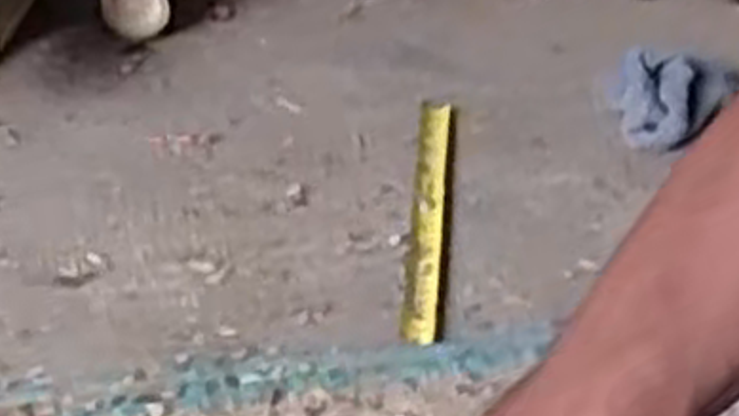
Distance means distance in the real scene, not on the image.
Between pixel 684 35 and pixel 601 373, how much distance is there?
0.877 metres

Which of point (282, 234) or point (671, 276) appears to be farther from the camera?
point (282, 234)

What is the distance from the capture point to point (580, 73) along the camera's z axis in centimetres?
115.3

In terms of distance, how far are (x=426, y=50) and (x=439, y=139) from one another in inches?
6.16

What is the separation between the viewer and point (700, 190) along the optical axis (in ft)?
1.525

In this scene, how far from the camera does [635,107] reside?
3.497 ft

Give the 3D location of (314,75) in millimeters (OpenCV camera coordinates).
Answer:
(-42, -102, 1155)

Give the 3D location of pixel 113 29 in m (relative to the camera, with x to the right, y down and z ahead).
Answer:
(-0.195, -0.136, 1.151)

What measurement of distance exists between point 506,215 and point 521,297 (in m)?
0.098

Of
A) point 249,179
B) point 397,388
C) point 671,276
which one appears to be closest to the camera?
point 671,276

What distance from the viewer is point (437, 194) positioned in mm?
1011

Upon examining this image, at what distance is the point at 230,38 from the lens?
3.874ft

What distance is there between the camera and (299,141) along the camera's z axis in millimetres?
1060

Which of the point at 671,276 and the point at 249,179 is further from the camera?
the point at 249,179

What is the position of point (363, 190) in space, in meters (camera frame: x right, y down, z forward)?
(-0.004, -0.012, 1.013)

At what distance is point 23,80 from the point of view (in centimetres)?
109.1

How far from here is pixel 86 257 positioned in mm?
924

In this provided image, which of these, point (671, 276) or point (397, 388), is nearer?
point (671, 276)

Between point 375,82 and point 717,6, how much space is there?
326 mm

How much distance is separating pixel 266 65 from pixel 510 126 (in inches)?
7.84

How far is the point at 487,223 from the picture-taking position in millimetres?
990

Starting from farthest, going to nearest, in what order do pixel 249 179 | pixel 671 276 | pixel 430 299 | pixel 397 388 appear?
1. pixel 249 179
2. pixel 430 299
3. pixel 397 388
4. pixel 671 276

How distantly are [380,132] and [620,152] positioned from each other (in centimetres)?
17.2
